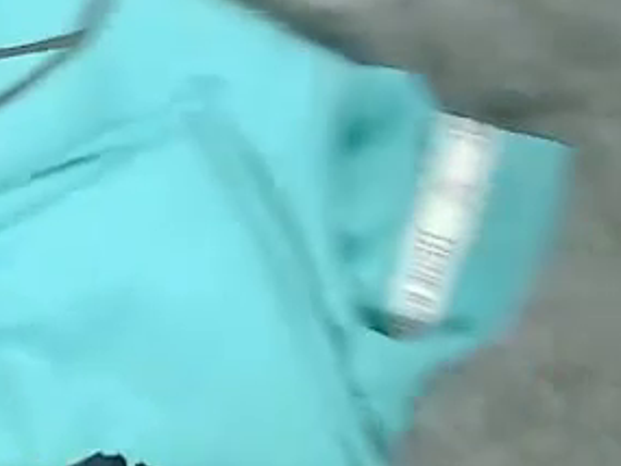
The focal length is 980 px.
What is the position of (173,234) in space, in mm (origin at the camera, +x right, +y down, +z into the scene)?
(-31, 0, 224)

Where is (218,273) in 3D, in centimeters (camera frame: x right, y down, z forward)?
(-2.1, 0.9, 22.5)

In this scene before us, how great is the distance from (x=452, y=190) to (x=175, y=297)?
0.07 metres

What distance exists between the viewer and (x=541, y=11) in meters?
0.25

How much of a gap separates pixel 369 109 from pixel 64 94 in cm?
7.0

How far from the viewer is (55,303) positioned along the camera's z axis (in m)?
0.23

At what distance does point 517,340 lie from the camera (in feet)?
0.86

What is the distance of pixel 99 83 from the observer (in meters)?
0.23

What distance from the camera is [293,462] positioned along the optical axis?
0.24 metres

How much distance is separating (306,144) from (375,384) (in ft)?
0.19

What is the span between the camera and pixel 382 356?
227 millimetres

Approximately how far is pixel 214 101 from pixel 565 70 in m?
0.09

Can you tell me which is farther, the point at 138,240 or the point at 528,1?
the point at 528,1

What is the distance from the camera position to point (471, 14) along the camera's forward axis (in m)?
0.25

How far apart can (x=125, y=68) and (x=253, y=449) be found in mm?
95

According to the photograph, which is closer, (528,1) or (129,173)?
(129,173)

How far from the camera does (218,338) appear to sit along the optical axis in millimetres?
228

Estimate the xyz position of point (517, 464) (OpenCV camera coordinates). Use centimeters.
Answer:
(5.5, 6.2, 26.8)

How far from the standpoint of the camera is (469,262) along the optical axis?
8.81 inches

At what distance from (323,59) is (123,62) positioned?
0.04m
